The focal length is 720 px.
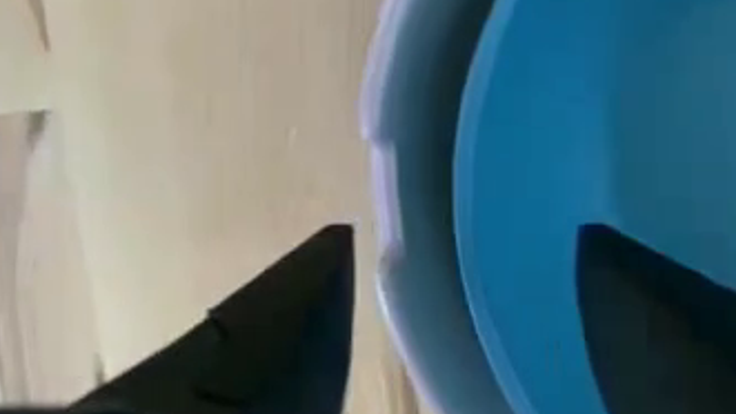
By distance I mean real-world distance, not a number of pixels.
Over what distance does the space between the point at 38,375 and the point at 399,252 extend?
193mm

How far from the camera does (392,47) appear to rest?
5.22 inches

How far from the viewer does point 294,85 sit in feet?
0.759

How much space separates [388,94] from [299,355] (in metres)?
0.075

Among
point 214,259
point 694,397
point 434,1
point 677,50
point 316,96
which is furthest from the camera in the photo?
point 214,259

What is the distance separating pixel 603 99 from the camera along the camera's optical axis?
0.158 m

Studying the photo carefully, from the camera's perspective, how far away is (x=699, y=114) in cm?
16.3

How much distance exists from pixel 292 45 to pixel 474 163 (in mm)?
109

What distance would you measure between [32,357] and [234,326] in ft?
0.773

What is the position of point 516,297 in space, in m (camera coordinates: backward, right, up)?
(-0.145, 0.030, -0.018)

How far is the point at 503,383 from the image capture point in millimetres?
139

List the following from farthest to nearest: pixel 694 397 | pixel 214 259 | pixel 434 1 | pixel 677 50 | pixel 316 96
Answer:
pixel 214 259
pixel 316 96
pixel 677 50
pixel 434 1
pixel 694 397

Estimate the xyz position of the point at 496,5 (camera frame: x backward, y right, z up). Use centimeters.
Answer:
(-13.4, 2.5, 3.8)

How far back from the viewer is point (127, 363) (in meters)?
0.269

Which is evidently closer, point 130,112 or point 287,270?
point 287,270

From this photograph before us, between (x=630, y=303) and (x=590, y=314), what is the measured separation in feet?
0.050

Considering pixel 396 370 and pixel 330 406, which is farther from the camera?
pixel 396 370

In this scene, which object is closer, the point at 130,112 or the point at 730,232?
the point at 730,232

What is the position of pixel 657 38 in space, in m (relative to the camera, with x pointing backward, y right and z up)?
(-0.156, 0.065, 0.038)

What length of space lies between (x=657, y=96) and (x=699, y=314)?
99 millimetres

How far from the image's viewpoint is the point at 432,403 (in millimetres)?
146

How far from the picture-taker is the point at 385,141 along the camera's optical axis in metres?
0.138

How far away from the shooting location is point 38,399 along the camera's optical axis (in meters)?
0.281
